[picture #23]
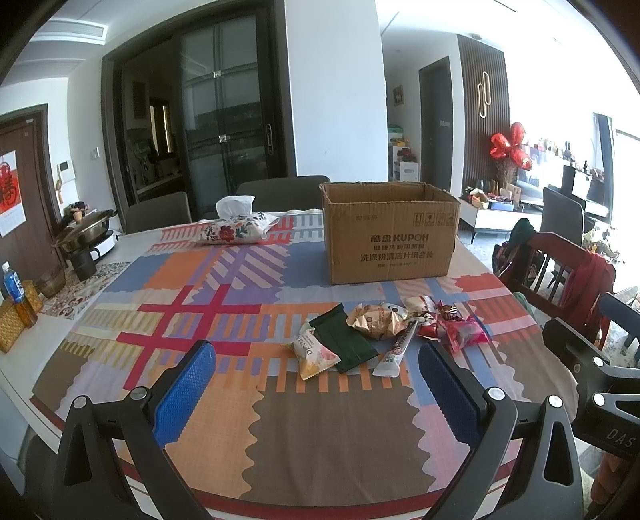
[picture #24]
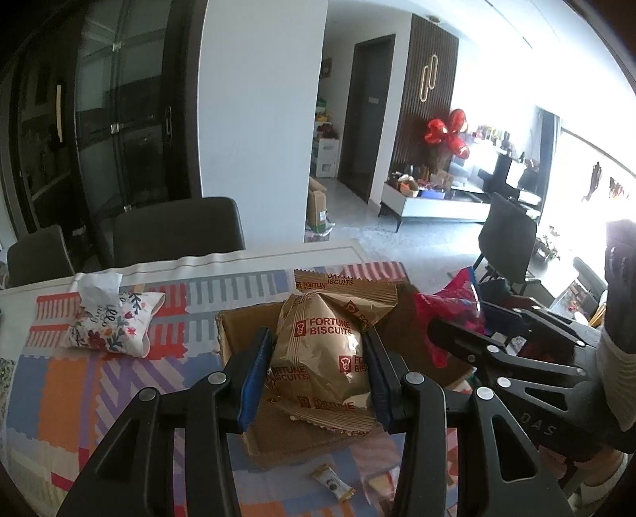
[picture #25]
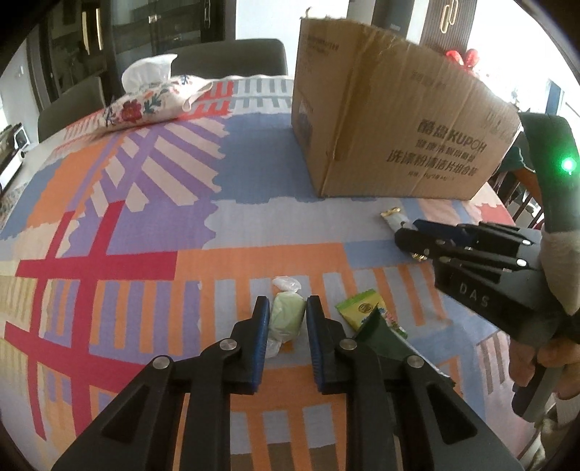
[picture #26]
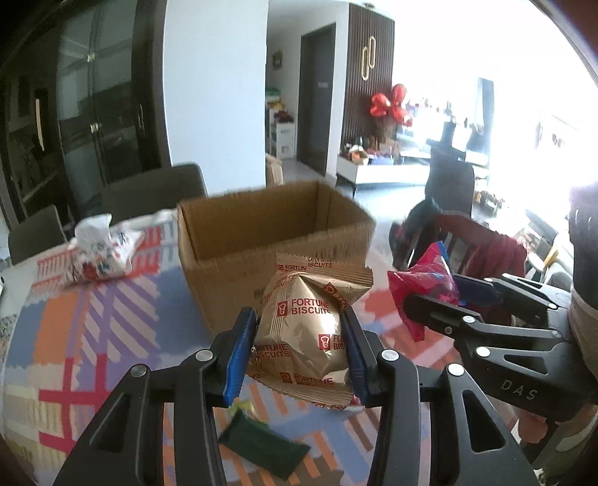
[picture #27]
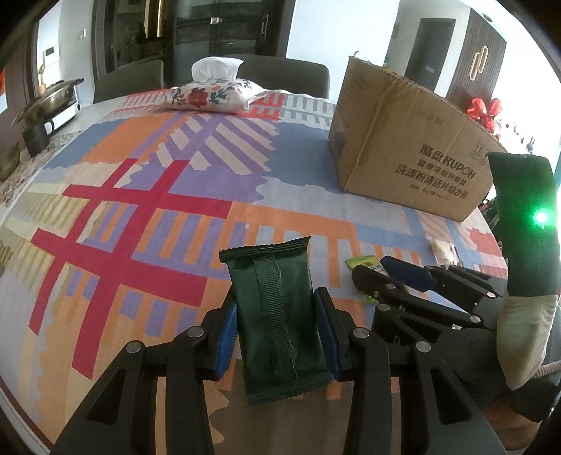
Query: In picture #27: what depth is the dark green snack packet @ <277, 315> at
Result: 0.105 m.
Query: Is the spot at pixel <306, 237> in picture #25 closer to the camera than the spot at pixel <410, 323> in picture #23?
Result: Yes.
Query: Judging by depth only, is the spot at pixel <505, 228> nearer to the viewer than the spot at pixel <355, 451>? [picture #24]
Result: No.
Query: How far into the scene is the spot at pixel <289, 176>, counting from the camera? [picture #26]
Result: 2.901 m.
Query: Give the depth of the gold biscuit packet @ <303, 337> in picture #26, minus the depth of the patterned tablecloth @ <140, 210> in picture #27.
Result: -0.099 m.
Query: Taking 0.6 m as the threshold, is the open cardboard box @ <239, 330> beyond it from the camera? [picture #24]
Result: No.
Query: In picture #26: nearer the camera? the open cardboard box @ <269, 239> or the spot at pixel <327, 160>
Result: The open cardboard box @ <269, 239>.
